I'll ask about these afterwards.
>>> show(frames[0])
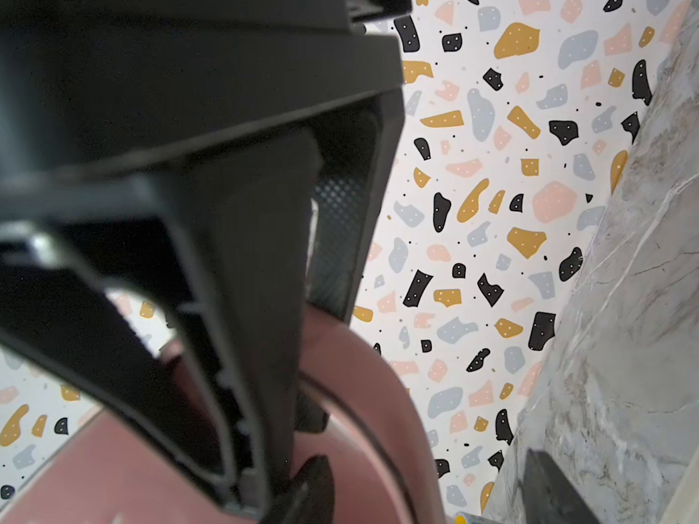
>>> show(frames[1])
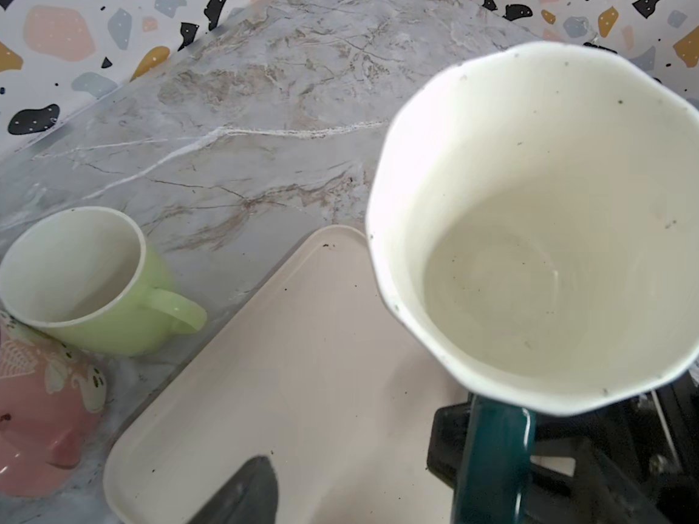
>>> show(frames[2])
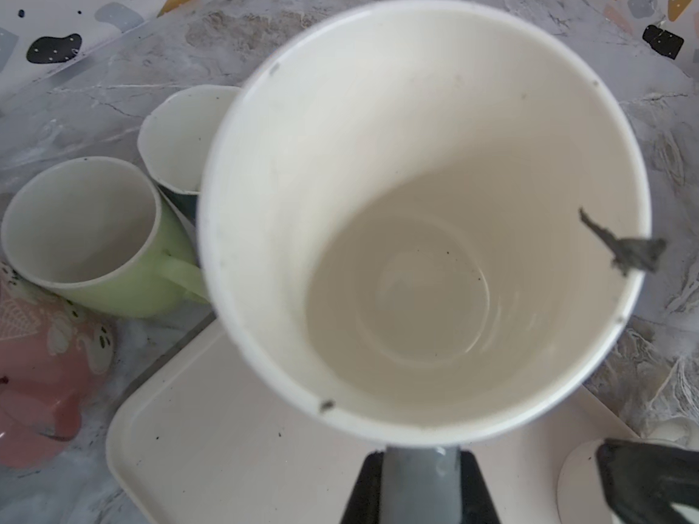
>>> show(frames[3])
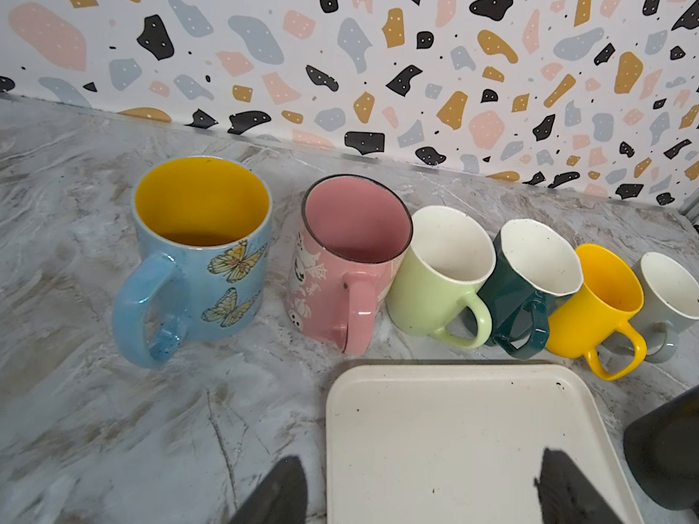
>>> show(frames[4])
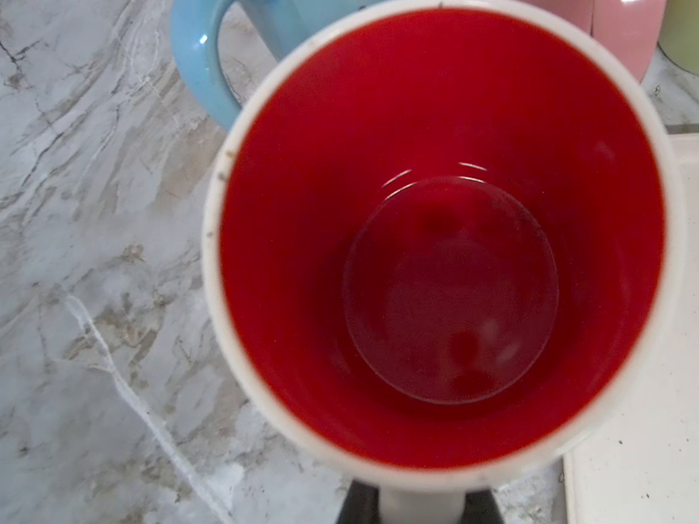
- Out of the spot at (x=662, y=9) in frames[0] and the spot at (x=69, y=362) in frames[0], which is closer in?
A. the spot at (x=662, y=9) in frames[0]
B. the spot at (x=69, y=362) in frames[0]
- B
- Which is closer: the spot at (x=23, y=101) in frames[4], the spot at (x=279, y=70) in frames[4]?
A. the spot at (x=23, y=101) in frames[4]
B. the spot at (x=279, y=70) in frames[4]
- B
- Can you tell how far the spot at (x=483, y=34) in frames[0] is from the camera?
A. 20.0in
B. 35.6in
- A
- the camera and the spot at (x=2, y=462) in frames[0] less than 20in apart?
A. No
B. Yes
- A
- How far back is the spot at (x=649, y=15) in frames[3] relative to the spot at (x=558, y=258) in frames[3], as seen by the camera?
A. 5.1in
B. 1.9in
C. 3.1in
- C
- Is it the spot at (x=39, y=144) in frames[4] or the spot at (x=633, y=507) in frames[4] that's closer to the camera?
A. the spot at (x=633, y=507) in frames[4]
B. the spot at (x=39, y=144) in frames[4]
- A
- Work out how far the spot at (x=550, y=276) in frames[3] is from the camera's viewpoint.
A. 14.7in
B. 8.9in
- A
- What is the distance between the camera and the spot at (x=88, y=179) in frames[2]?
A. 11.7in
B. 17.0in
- A
